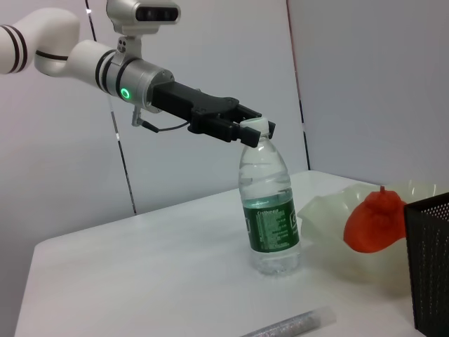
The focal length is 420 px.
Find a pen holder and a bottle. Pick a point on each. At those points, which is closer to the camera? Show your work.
Pen holder: pixel (426, 215), depth ≈ 31.0 cm
Bottle: pixel (264, 178), depth ≈ 47.7 cm
Compare the depths: 31.0 < 47.7
Closer: pen holder
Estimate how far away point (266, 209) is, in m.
0.479
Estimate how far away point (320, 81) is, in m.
0.872
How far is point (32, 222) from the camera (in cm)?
81.8
